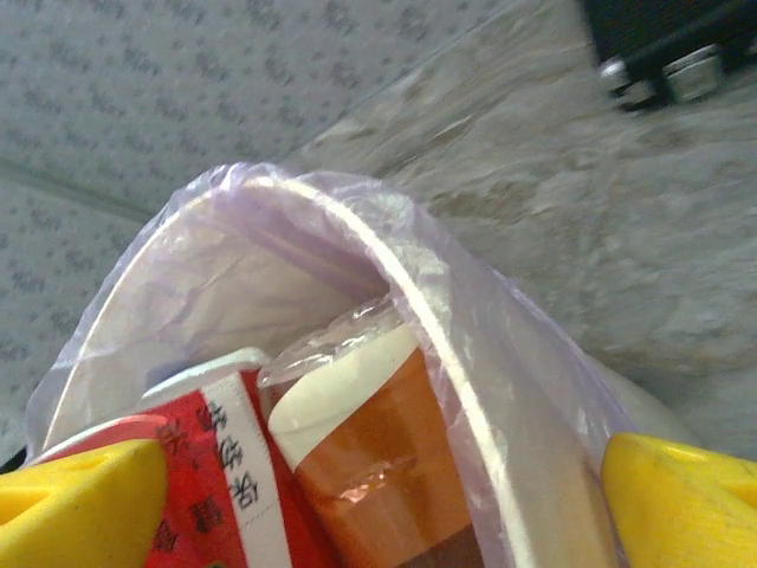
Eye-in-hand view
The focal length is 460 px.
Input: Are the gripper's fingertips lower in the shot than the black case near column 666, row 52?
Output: yes
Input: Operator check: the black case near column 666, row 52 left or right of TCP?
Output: right
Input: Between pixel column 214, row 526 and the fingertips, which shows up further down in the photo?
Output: pixel column 214, row 526
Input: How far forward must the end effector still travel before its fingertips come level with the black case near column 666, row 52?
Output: 0.271 m
